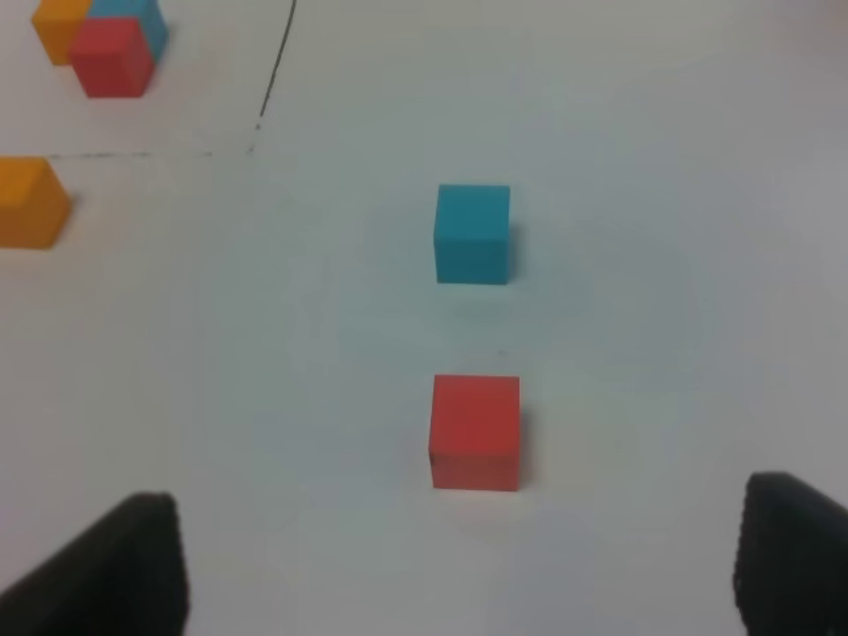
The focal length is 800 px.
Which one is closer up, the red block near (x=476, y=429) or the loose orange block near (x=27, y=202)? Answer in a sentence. Of the red block near (x=476, y=429) and the loose orange block near (x=27, y=202), the one in front from the camera's view is the red block.
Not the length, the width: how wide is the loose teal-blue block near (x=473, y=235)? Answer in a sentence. The real-world width of the loose teal-blue block near (x=473, y=235) is close to 1.6 inches.
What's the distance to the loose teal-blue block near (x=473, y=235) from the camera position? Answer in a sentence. From the viewpoint of this photo, the loose teal-blue block near (x=473, y=235) is 16.9 inches away.
